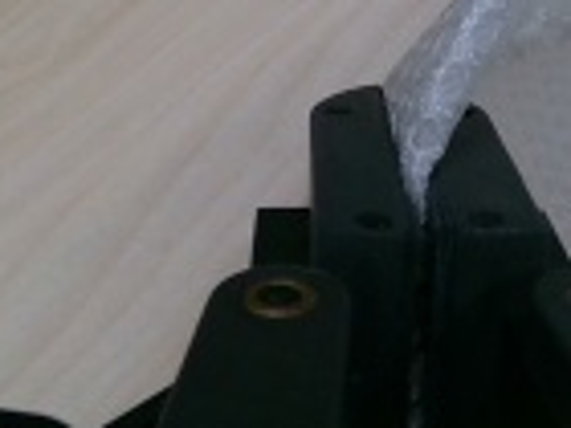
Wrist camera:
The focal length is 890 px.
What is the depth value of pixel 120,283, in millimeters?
Roughly 251 millimeters.
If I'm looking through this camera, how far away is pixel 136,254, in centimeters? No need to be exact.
Approximately 25 centimeters.
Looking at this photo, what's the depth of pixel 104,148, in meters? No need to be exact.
Looks like 0.26 meters.
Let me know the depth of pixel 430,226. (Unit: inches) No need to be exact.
Its depth is about 4 inches.
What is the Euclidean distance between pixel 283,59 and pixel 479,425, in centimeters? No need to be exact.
Best guess: 19 centimeters.
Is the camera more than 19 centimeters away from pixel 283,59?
yes
